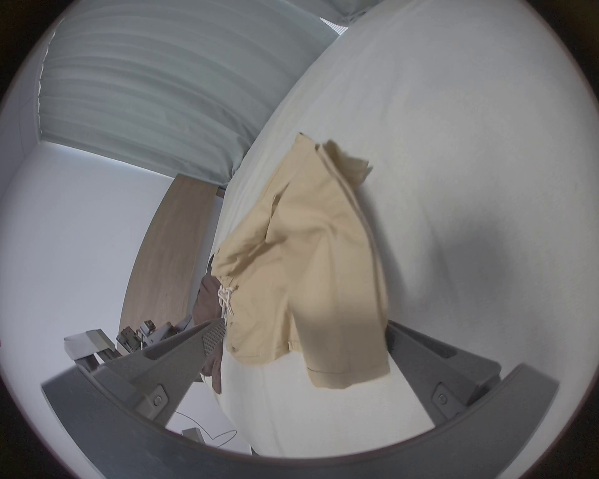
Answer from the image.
I'd like the distance from the camera to the surface at 246,361. -> Depth: 26.0 centimeters.
I'd like the distance from the camera to the surface at 397,268. -> Depth: 11.3 centimeters.
I'd like the distance from the camera to the surface at 360,143. -> Depth: 17.6 centimeters.
I'd like the distance from the camera to the surface at 265,277. -> Depth: 28.3 centimeters.
I'd like the distance from the camera to the surface at 249,380. -> Depth: 24.2 centimeters.
